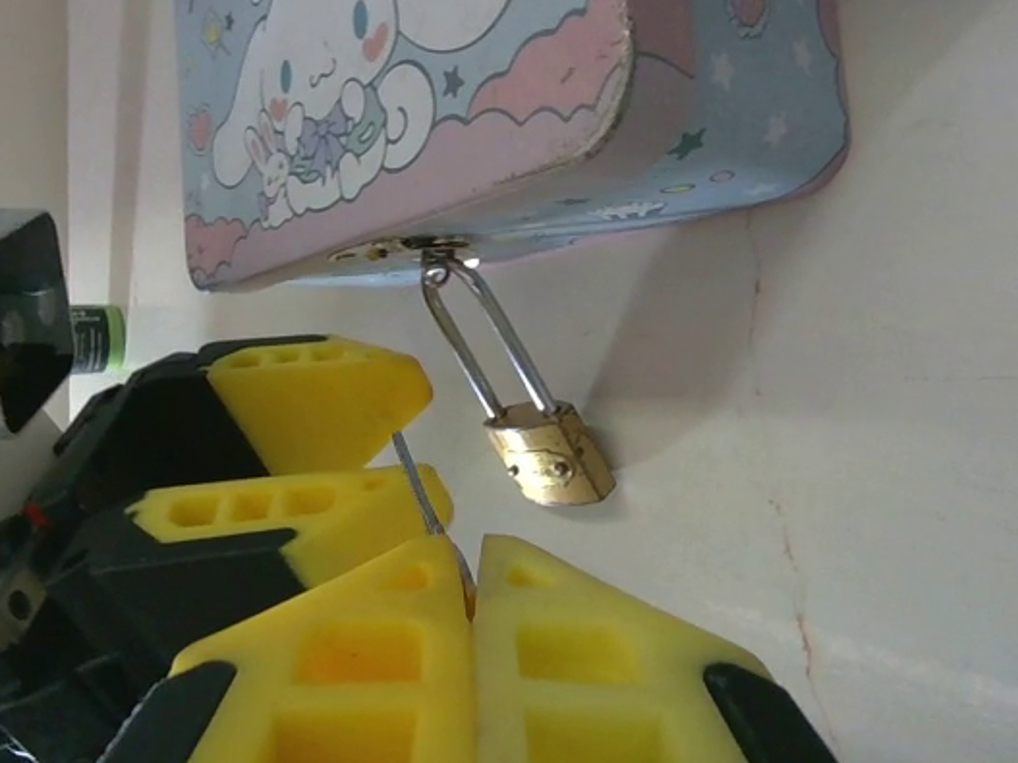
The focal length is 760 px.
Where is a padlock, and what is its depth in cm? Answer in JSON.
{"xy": [543, 441], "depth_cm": 19.6}
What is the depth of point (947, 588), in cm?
14.0
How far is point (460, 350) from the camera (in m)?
0.202
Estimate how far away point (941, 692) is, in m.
0.140
